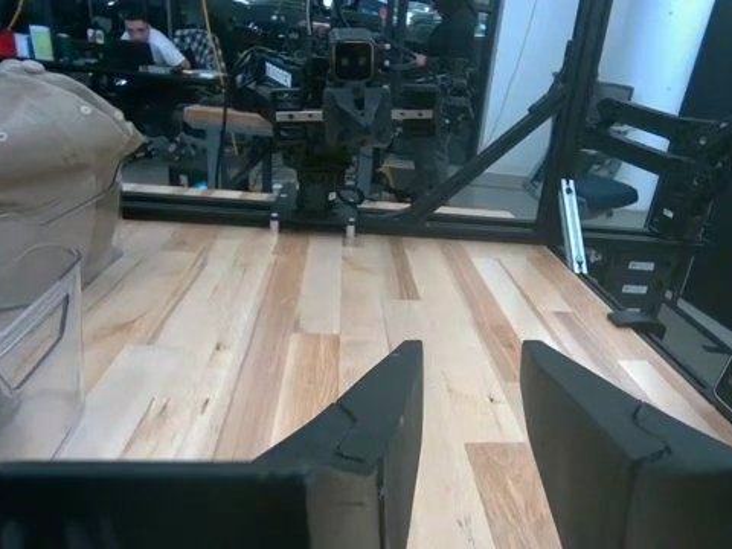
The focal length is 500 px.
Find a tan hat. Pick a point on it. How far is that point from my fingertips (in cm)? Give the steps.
Where the fingertips would meet: at (476, 365), depth ≈ 11.0 cm
Tan hat: at (38, 139), depth ≈ 41.1 cm
Ahead = object depth − fingertip depth = 41.1 − 11.0 = 30.1 cm
Right of the fingertips ≈ -33.9 cm
Down from the fingertips ≈ -13.7 cm
Straight-line distance = √(ahead² + right² + down²) = √(30.1² + (-33.9)² + (-13.7)²) = 47.4 cm
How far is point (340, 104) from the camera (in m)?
0.509
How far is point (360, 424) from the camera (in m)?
0.067
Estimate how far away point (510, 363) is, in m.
0.453
